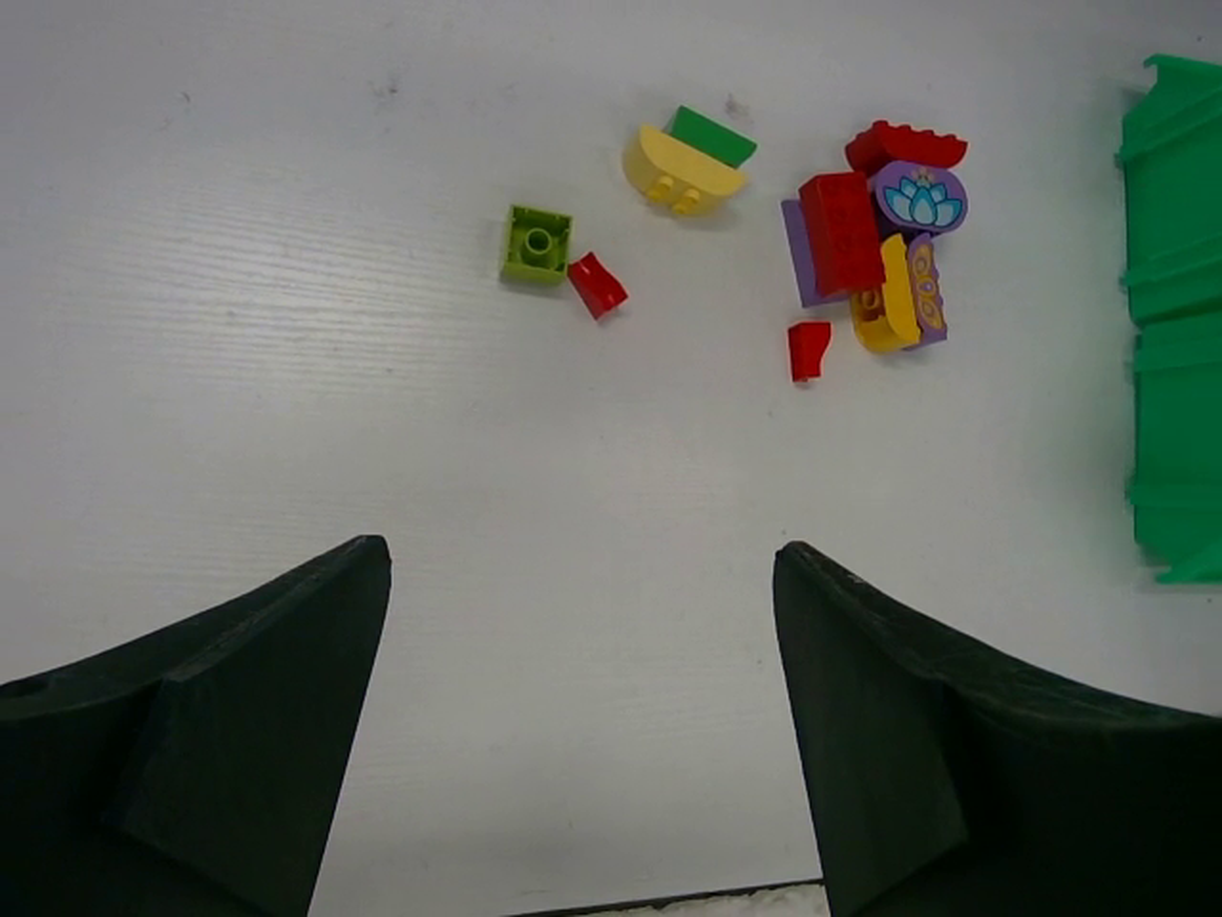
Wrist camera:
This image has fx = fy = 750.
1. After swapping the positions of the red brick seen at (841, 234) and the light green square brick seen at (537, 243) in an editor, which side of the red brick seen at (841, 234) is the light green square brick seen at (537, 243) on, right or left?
right
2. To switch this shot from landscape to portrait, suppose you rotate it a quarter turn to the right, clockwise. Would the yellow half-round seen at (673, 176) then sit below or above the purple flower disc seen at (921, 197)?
above
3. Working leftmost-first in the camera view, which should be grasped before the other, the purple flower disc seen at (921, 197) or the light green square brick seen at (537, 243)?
the light green square brick
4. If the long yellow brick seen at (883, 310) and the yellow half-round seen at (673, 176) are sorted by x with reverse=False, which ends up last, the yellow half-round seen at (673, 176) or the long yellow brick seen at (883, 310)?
the long yellow brick
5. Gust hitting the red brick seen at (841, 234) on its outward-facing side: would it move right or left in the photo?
left
